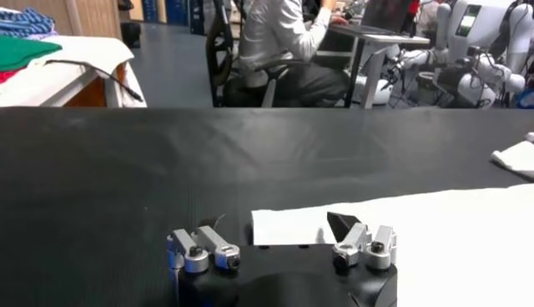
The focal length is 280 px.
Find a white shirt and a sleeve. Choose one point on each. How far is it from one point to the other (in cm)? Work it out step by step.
White shirt: at (277, 38), depth ≈ 136.5 cm
Sleeve: at (301, 39), depth ≈ 129.3 cm
Offset across the image ≈ 11.7 cm
Depth offset = 136.5 − 129.3 = 7.2 cm
Total distance = √(offset across the image² + depth offset²) = √(11.7² + 7.2²) = 13.7 cm
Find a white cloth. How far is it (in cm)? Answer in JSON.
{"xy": [464, 230], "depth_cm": 25.4}
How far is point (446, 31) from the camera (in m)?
1.710
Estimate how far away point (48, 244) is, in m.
0.215
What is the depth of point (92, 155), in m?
0.316
